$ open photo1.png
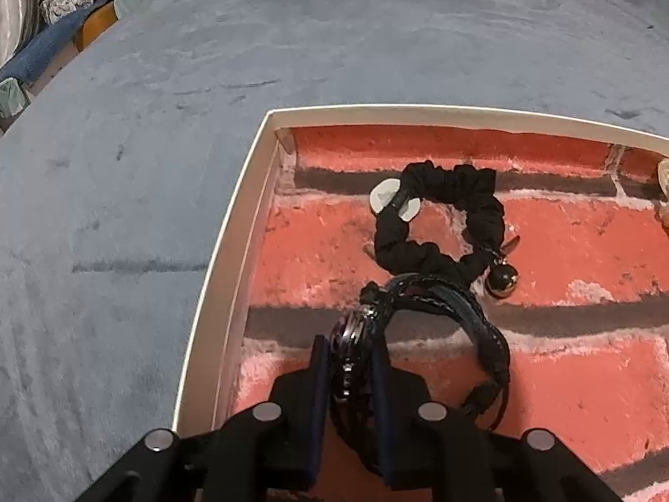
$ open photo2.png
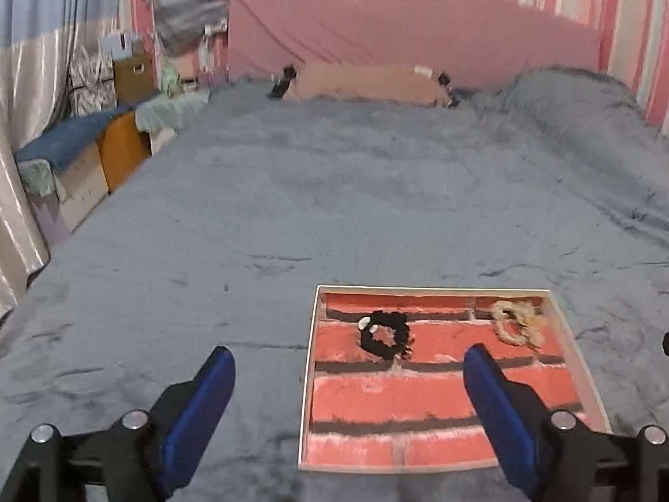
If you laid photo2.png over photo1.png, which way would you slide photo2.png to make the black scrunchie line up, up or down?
Up.

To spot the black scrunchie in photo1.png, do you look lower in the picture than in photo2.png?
No.

